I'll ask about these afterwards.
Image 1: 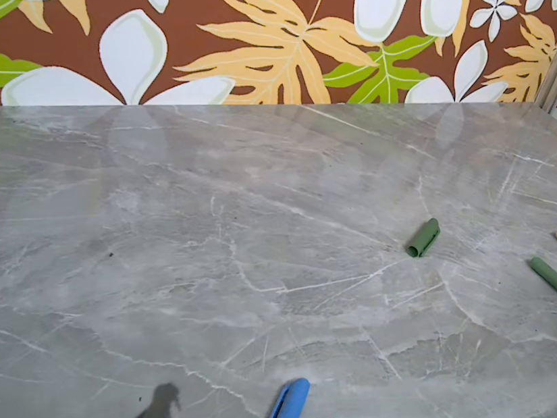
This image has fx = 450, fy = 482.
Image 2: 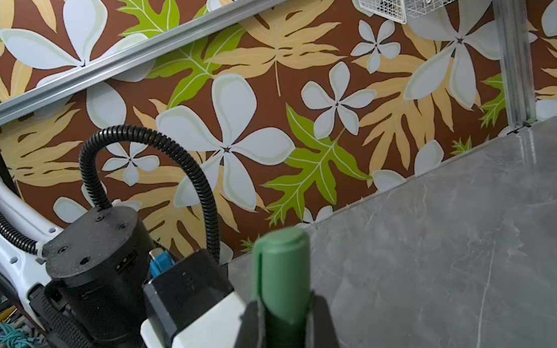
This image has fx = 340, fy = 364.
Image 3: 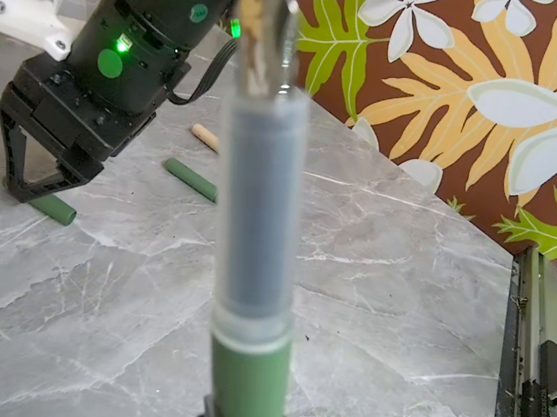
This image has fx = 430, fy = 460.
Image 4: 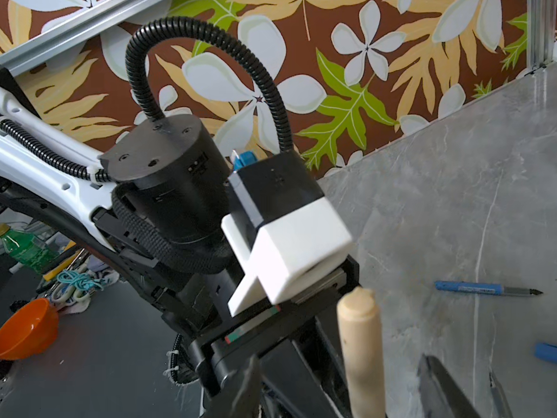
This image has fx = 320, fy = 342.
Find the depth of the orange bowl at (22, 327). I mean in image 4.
Around 76.0 centimetres
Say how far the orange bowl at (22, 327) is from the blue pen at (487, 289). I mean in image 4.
Around 85.7 centimetres
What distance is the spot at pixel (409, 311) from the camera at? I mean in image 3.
Around 44.6 centimetres
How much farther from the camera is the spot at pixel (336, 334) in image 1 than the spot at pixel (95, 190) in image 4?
6.7 centimetres
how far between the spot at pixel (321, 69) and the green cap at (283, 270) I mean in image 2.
Around 58.2 centimetres
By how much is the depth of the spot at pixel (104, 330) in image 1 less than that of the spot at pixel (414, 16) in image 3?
28.3 centimetres
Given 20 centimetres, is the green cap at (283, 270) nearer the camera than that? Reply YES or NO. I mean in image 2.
YES
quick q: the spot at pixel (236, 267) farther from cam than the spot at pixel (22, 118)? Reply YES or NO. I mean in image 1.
NO
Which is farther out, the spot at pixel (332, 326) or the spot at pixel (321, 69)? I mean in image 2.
The spot at pixel (321, 69)
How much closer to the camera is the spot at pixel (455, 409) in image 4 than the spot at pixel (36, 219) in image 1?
36.1 centimetres
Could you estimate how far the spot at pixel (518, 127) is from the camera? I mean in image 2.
Around 72.5 centimetres
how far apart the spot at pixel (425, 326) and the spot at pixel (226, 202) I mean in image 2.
Around 40.5 centimetres
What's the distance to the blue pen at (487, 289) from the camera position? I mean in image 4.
Around 36.7 centimetres
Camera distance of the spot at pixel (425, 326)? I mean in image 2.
Around 44.8 centimetres
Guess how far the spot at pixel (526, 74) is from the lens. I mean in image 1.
Around 75.2 centimetres
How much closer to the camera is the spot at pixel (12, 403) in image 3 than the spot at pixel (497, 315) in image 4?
12.6 centimetres
